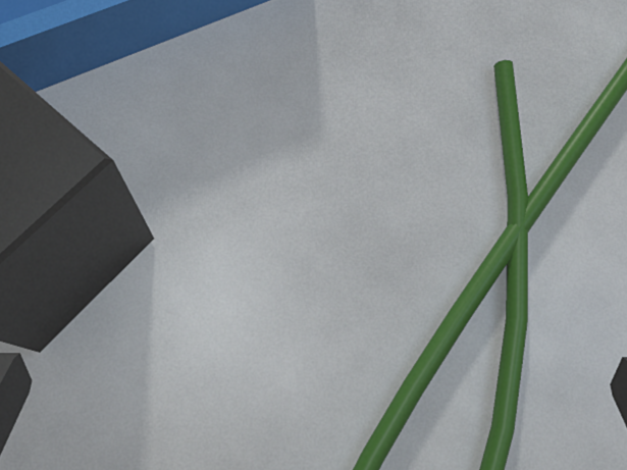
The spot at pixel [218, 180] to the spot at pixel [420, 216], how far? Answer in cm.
My estimate is 6.8 centimeters.
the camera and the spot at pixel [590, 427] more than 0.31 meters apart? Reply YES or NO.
NO.
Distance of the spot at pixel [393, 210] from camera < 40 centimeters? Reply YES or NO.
YES.
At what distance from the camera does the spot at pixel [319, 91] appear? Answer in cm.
It's about 21.3 centimeters away.
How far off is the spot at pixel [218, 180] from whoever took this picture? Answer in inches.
The camera is 7.9 inches from the spot at pixel [218, 180].
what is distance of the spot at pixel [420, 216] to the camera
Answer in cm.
About 20.4 centimeters.
